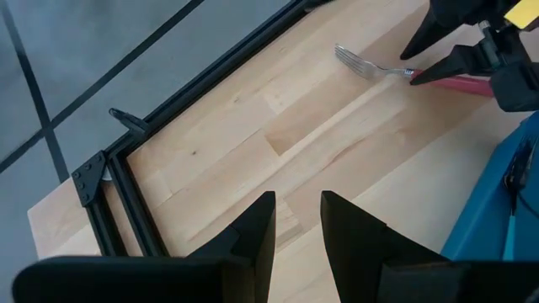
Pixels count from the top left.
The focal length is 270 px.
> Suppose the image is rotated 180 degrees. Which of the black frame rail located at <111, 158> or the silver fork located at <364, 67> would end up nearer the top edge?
the black frame rail
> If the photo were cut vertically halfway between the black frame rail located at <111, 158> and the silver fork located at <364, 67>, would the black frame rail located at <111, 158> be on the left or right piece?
left
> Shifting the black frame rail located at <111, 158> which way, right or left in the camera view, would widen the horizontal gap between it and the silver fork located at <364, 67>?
left
